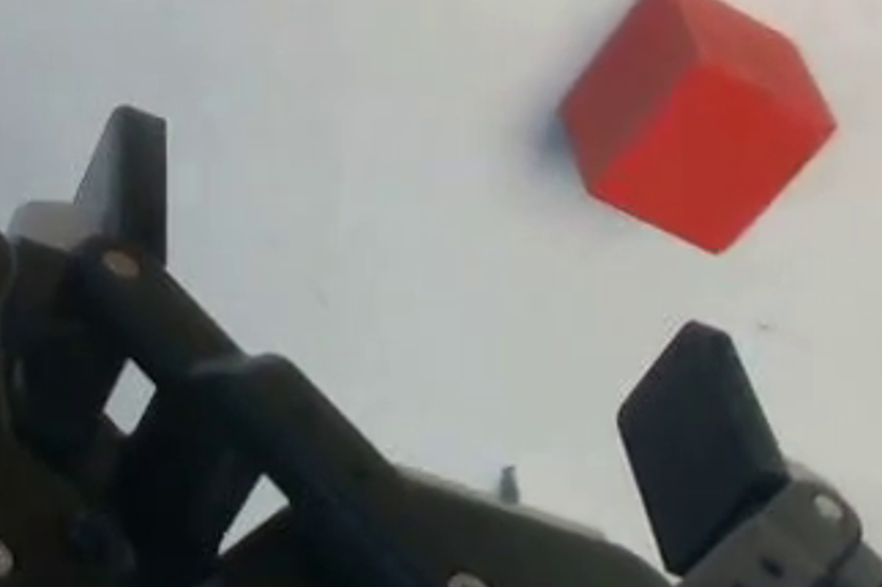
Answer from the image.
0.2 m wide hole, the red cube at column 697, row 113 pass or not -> Yes
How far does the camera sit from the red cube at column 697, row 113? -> 45.2 cm
